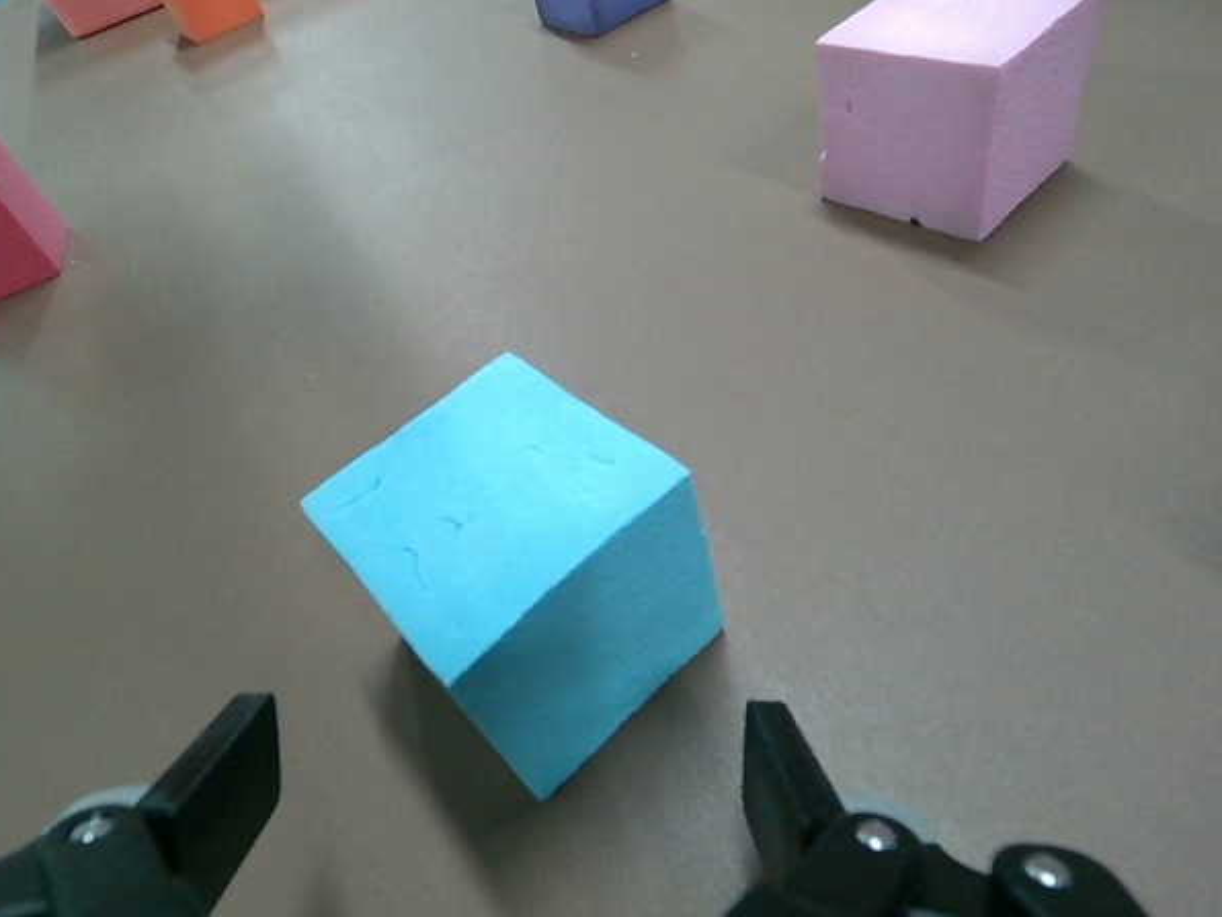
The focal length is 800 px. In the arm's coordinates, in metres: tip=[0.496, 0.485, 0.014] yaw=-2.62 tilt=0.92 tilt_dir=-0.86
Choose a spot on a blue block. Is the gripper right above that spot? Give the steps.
Blue block: pixel (521, 536)
Spot straight below the gripper: (518, 716)
Gap right in the picture ≈ 0.012 m
Gap up in the picture ≈ 0.015 m
Picture right, in the arm's axes = (cos(yaw), sin(yaw)) = (cos(-2.62), sin(-2.62)) = (-0.867, -0.498)
Picture up, in the arm's axes = (-sin(yaw), cos(yaw)) = (0.498, -0.867)
Move = gap right × picture right + gap up × picture up = 0.012 × (-0.867, -0.498) + 0.015 × (0.498, -0.867) = (-0.003, -0.019) m
New position = tip + move = (0.496, 0.485) + (-0.003, -0.019) = (0.493, 0.466) m
Length of the move = √((-0.003)² + (-0.019)²) = 0.019 m
Lined up (within 0.02 m)? 0.019 < 0.02, so yes
